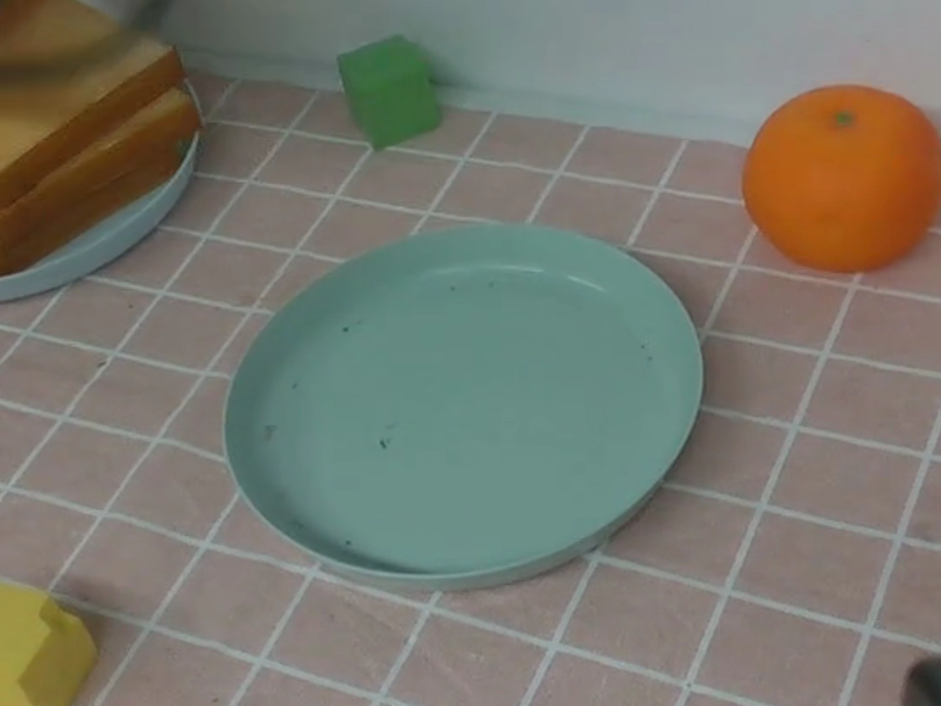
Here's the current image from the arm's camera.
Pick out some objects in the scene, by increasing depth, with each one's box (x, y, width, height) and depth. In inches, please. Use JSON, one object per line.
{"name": "green plate", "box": [224, 226, 479, 364], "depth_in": 24.6}
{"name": "green block", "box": [338, 37, 104, 112], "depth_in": 29.1}

